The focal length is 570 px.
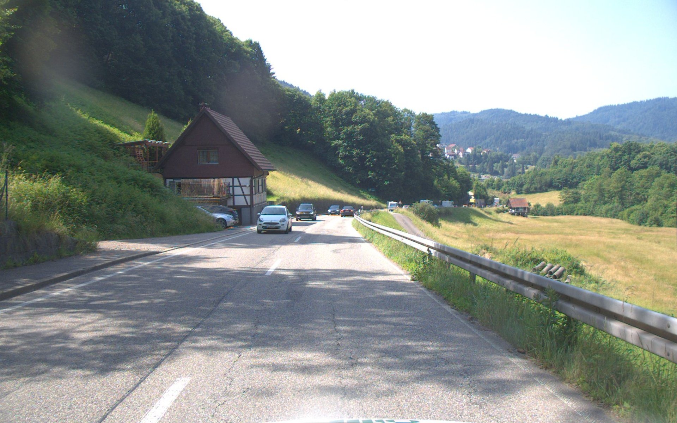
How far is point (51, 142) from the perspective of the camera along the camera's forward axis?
3012cm

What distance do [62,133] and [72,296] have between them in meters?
28.3

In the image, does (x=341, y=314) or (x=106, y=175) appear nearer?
(x=341, y=314)

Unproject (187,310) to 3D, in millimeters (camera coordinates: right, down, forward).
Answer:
(-2318, 1444, 8398)

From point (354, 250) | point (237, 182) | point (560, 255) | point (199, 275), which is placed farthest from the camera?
point (560, 255)

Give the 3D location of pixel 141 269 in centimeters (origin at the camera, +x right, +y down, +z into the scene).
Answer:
(-483, 140, 1359)

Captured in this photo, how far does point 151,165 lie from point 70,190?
28.2 m

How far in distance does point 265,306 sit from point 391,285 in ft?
11.3

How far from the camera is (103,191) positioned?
23.4 meters

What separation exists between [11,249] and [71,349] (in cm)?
732

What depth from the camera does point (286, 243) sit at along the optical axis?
2364 cm

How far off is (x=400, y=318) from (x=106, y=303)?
4.65 metres

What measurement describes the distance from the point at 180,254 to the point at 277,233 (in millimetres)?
13083

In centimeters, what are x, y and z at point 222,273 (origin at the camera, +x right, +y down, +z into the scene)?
(-278, 143, 1302)

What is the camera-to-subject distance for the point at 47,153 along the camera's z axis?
2551 cm

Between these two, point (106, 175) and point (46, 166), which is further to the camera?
point (106, 175)

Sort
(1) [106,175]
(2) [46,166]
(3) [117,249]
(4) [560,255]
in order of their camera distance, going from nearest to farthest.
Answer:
(3) [117,249] → (2) [46,166] → (1) [106,175] → (4) [560,255]

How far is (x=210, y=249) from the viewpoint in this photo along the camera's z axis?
19837 mm

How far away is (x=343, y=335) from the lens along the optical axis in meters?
6.99

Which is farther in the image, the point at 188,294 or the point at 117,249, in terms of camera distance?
the point at 117,249

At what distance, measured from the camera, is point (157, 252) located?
1755 centimetres

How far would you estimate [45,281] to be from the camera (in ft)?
35.5

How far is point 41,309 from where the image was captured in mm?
8465
